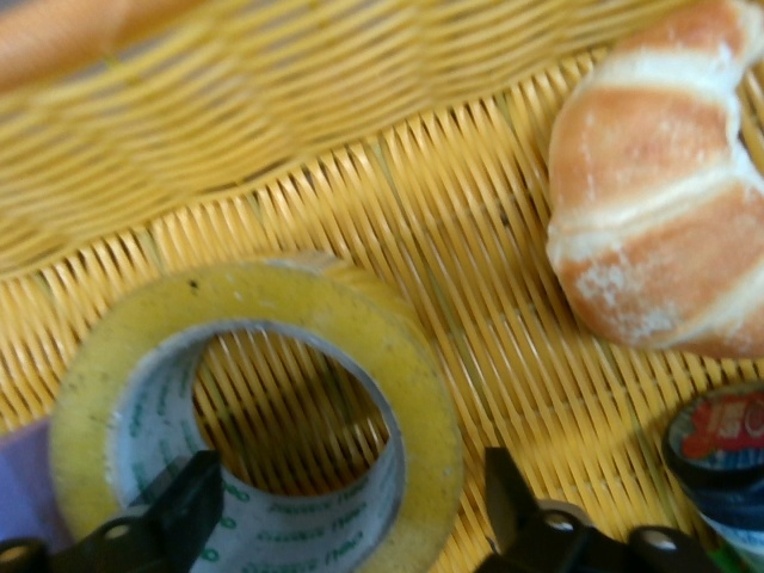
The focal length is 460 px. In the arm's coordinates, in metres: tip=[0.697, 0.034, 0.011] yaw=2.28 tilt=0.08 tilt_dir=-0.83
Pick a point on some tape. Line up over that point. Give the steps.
Tape: at (123, 417)
Spot straight below the gripper: (357, 445)
Offset right in the picture ≈ -0.060 m
Offset up in the picture ≈ 0.029 m
Picture right, in the arm's axes = (cos(yaw), sin(yaw)) = (cos(2.28), sin(2.28)) = (-0.651, 0.759)
Picture up, in the arm's axes = (-sin(yaw), cos(yaw)) = (-0.759, -0.651)
Move = offset right * picture right + offset up * picture up = -0.060 * (-0.651, 0.759) + 0.029 * (-0.759, -0.651) = (0.017, -0.064) m
New position = tip + move = (0.697, 0.034) + (0.017, -0.064) = (0.714, -0.030) m
Distance to move = sqrt(0.017^2 + (-0.064)^2) = 0.066 m
Already lined up (within 0.02 m)? 0.066 >= 0.02, so no
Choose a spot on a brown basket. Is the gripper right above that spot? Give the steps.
Brown basket: at (370, 131)
Spot straight below the gripper: (357, 445)
Offset right in the picture ≈ 0.007 m
Offset up in the picture ≈ 0.113 m
Picture right, in the arm's axes = (cos(yaw), sin(yaw)) = (cos(2.28), sin(2.28)) = (-0.651, 0.759)
Picture up, in the arm's axes = (-sin(yaw), cos(yaw)) = (-0.759, -0.651)
Move = offset right * picture right + offset up * picture up = 0.007 * (-0.651, 0.759) + 0.113 * (-0.759, -0.651) = (-0.090, -0.068) m
New position = tip + move = (0.697, 0.034) + (-0.090, -0.068) = (0.607, -0.034) m
Distance to move = sqrt((-0.090)^2 + (-0.068)^2) = 0.113 m
Lined up (within 0.02 m)? 0.113 >= 0.02, so no
